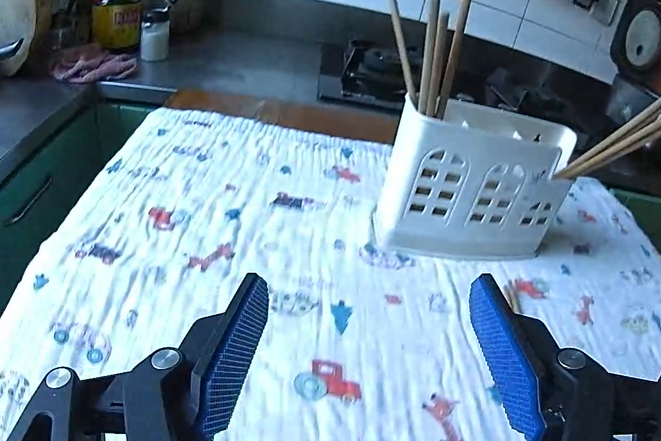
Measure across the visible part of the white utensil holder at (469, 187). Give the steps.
Actual size ~ 15.9 cm
Edges: (460, 258), (491, 108)
Apparent size = sqrt((491 - 460)**2 + (258 - 108)**2) = 153 px
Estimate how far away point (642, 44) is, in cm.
103.0
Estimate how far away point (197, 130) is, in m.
0.498
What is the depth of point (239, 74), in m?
0.750
